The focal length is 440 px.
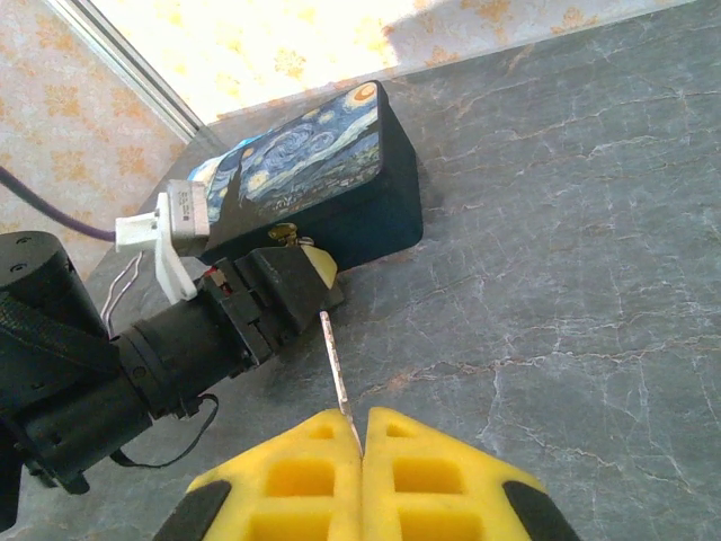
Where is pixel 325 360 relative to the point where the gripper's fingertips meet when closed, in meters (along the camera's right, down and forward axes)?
(-0.029, 0.032, 0.223)

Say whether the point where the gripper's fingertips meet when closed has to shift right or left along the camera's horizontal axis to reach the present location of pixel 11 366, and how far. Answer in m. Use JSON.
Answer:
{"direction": "left", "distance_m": 0.151}

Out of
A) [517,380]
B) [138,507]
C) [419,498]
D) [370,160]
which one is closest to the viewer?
[419,498]

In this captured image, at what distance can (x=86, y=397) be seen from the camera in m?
0.217

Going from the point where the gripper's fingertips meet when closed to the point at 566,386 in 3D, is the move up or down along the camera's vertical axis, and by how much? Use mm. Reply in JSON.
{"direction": "down", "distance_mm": 26}

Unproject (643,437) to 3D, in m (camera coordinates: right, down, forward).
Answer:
(0.125, 0.077, 0.196)

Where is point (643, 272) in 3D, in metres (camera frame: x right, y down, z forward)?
(0.152, 0.003, 0.238)

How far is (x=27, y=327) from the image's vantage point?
18.1cm

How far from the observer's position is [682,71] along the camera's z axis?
304 mm

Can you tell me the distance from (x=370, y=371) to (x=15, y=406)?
0.187 metres

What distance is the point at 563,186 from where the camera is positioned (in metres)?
0.299

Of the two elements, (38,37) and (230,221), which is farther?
(38,37)

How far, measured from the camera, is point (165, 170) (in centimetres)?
78.5

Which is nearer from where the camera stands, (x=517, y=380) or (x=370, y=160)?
(x=517, y=380)

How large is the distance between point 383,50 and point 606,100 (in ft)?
0.962

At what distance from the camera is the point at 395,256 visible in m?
0.340

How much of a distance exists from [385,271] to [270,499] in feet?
0.914

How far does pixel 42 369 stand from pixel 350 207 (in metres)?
0.193

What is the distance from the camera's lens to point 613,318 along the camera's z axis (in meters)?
0.233

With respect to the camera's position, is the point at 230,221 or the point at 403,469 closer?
the point at 403,469

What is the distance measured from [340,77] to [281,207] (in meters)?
0.346

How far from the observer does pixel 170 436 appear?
349mm

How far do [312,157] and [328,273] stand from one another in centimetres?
9.6

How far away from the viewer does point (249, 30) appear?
0.587 m

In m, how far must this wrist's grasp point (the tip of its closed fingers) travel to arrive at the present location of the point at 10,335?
0.168

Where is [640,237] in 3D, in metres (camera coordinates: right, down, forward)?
(0.158, -0.017, 0.251)

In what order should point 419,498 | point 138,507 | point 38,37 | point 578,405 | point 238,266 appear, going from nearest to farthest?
point 419,498, point 578,405, point 238,266, point 138,507, point 38,37
